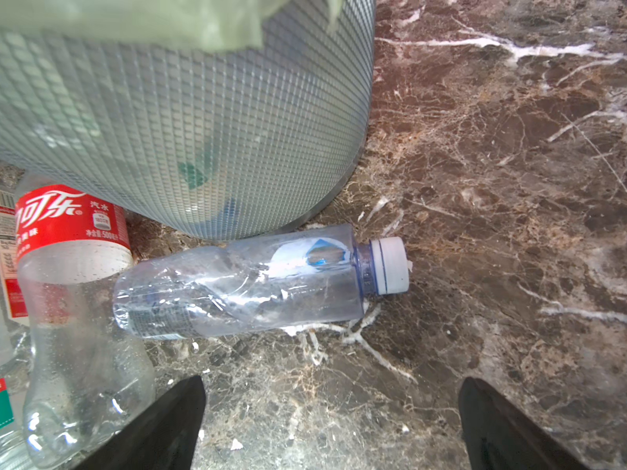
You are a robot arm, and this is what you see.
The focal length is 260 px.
Prompt: Which is closer to the fingertips of the gripper in this image, the white cap located at x=388, y=250 or the red label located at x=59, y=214?
Response: The white cap

Prompt: Hey, is the bottle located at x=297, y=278 off to the right of your fingertips? True or false?
Response: False

Prompt: Picture the gripper moving 0.08 m forward the way it points: would its fingertips end up short of the bottle? True or false?
Response: False

